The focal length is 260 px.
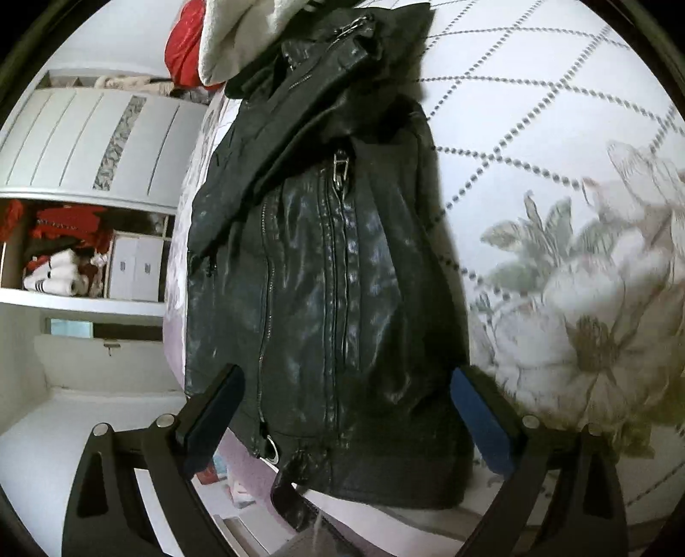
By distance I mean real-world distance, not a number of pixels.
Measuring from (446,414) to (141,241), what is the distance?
199.5cm

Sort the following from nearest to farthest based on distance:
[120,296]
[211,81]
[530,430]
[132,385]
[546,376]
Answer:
[530,430], [546,376], [211,81], [120,296], [132,385]

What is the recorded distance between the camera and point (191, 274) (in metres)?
0.389

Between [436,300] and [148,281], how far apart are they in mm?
1951

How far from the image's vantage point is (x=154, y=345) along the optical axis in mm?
2321

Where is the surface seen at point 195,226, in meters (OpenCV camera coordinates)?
(-0.240, -0.105, 0.369)

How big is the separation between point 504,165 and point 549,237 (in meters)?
0.042

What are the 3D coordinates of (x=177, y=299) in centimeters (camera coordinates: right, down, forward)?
(-50.7, 2.2, 68.8)

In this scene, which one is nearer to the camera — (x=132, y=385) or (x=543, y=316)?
(x=543, y=316)

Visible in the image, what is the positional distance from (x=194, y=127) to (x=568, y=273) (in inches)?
87.41

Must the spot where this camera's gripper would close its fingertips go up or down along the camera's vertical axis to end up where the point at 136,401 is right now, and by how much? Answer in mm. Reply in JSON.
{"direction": "down", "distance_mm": 1063}

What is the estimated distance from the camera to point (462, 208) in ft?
0.383

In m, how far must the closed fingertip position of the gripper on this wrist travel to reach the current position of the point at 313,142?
0.149

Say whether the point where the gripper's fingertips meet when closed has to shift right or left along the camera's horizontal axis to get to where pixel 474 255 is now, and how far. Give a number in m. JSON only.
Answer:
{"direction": "right", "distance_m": 0.060}

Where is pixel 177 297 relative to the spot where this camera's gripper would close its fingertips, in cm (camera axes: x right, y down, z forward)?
(-49.8, -2.0, 54.9)

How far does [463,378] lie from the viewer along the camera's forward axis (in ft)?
0.306

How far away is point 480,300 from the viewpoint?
0.108m

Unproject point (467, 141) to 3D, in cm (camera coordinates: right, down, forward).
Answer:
(6.5, -8.0, 11.3)

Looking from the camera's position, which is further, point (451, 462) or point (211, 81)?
point (211, 81)

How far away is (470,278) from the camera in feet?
0.368

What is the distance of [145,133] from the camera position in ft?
3.952

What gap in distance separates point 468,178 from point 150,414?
310.7cm

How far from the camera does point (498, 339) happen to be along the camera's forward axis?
0.326 ft

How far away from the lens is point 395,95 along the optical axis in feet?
0.450

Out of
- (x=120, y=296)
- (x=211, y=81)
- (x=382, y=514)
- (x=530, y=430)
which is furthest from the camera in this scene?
(x=120, y=296)

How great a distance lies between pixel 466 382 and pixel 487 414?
0.019 metres
